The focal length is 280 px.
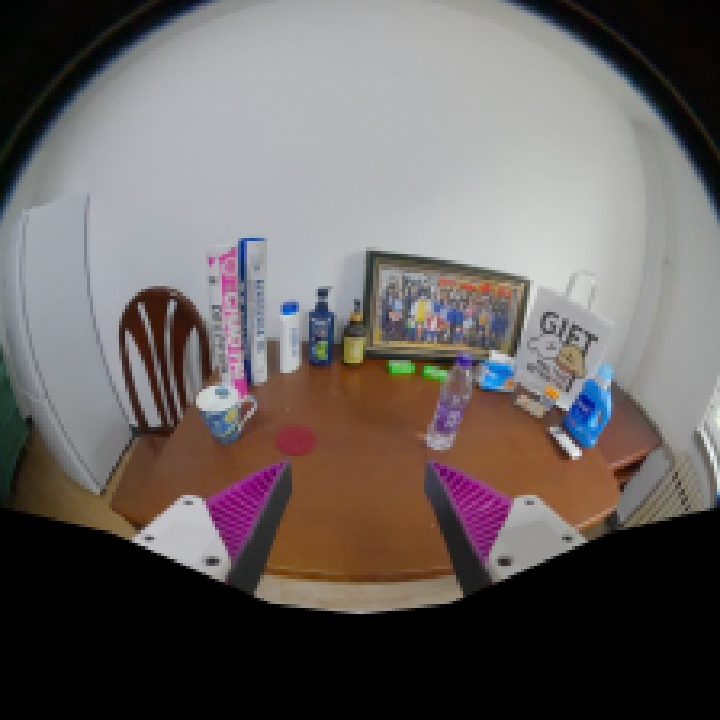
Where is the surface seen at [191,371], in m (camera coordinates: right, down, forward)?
(-0.647, 0.049, 0.925)

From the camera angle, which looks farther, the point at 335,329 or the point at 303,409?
the point at 335,329

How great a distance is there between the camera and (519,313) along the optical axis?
0.929 meters

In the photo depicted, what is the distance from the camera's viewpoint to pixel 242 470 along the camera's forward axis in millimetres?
489

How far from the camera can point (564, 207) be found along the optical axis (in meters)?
0.786

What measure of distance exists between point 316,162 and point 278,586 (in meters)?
1.654

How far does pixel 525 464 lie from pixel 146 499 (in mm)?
839

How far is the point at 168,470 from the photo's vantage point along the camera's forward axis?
1.440 feet

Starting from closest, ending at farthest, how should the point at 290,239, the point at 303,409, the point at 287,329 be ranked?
1. the point at 303,409
2. the point at 287,329
3. the point at 290,239

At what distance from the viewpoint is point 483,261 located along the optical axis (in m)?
0.900

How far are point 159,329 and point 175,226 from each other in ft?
1.212

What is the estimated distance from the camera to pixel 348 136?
0.670 metres

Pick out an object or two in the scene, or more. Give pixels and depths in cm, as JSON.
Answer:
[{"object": "tabletop", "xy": [339, 483], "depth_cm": 49.9}]

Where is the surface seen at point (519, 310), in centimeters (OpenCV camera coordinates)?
(59.0, -18.1, 92.6)

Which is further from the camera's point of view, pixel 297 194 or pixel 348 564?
pixel 297 194

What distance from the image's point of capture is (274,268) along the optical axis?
0.864 metres

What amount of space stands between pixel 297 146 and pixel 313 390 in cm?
75.8

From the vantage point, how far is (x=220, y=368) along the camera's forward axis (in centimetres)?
60.4
